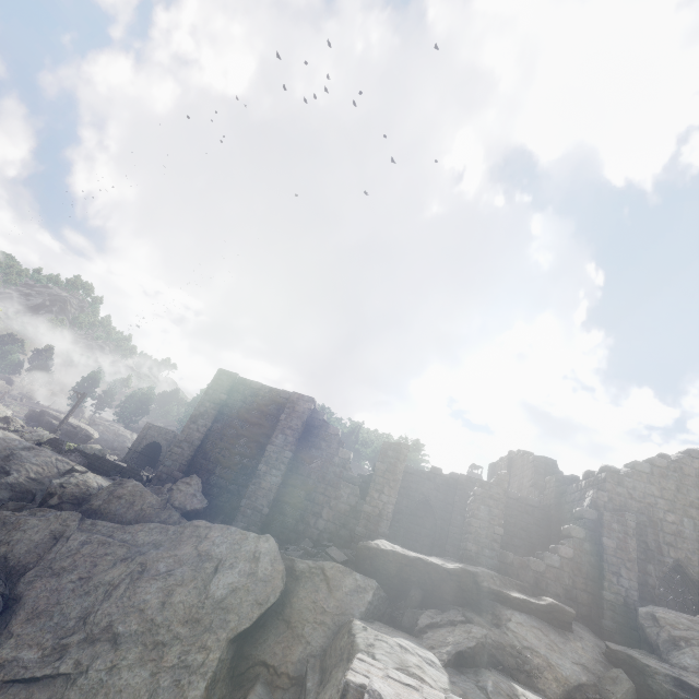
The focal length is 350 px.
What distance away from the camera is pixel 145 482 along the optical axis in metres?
18.2

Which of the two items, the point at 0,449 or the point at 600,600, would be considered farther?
the point at 0,449

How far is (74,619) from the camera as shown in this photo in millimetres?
9945

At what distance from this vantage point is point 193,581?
10547 millimetres

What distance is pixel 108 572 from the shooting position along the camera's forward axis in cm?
1102

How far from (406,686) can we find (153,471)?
33.4 meters

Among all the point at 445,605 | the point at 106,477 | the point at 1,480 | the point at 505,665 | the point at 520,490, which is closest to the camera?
the point at 505,665

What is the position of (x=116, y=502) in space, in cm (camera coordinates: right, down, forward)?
(-959, 631, 1438)

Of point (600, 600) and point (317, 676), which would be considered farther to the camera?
point (600, 600)

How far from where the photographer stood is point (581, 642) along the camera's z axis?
11469 mm

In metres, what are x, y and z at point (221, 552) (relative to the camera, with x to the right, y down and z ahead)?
(-4.13, 6.53, 11.26)

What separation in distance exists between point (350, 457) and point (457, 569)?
6.86m

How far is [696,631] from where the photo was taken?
11.5 m

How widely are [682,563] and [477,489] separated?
8538 mm

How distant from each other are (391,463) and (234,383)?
957 centimetres

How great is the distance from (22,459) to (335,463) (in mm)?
16137

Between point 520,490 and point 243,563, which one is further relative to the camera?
point 520,490

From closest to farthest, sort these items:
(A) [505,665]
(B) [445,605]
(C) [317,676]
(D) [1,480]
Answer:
(C) [317,676], (A) [505,665], (B) [445,605], (D) [1,480]

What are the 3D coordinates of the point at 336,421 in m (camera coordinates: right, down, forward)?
(-2.67, 15.20, 74.25)

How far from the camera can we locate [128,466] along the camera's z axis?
19.7m

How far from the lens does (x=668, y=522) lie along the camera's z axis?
15.3 m

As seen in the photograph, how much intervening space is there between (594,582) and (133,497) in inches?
759

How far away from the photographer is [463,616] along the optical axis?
36.9 feet
